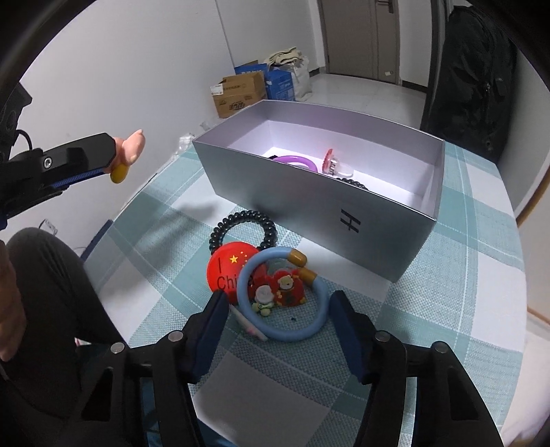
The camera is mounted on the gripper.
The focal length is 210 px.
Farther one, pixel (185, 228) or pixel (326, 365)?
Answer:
Pixel (185, 228)
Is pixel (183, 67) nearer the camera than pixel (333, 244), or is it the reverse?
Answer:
Pixel (333, 244)
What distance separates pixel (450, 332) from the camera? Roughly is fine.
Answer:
94 millimeters
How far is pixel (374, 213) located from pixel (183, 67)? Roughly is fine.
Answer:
1208 millimeters
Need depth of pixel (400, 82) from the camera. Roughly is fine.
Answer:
1512 millimeters
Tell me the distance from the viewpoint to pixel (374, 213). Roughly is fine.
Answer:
95 millimeters
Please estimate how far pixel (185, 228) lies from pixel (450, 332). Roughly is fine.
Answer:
227 millimeters
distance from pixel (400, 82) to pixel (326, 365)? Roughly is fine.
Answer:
2549 millimeters
